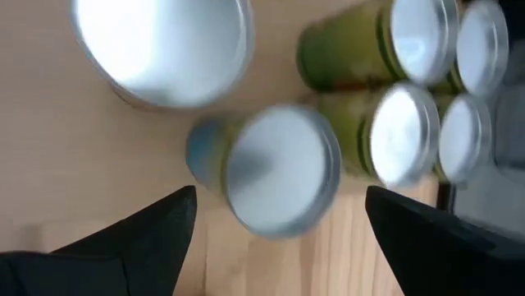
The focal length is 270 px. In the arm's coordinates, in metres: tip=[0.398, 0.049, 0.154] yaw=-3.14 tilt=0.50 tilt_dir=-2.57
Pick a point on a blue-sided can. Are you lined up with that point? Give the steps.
Blue-sided can: at (275, 168)
Spot straight below the gripper: (255, 180)
Offset right in the image ≈ 0.011 m
Offset up in the image ≈ 0.006 m
Image right, in the arm's axes = (cos(yaw), sin(yaw)) = (cos(-3.14), sin(-3.14)) = (-1.000, -0.002)
Image up, in the arm's axes = (-sin(yaw), cos(yaw)) = (0.002, -1.000)
Move = offset right × image right + offset up × image up = 0.011 × (-1.000, -0.002) + 0.006 × (0.002, -1.000) = (-0.011, -0.006) m
Target = tip + move = (0.398, 0.049) + (-0.011, -0.006) = (0.387, 0.043) m
Length of the move = √((-0.011)² + (-0.006)²) = 0.013 m
Lined up (within 0.02 m)? 0.013 < 0.02, so yes
